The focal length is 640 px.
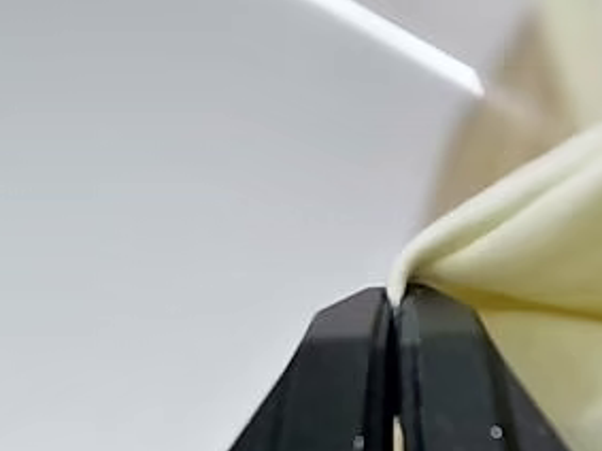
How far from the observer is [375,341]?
7.9 cm

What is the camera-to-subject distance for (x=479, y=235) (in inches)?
3.72

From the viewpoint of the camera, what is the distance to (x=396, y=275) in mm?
93

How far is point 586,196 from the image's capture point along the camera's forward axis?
93mm

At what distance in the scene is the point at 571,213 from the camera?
93 mm
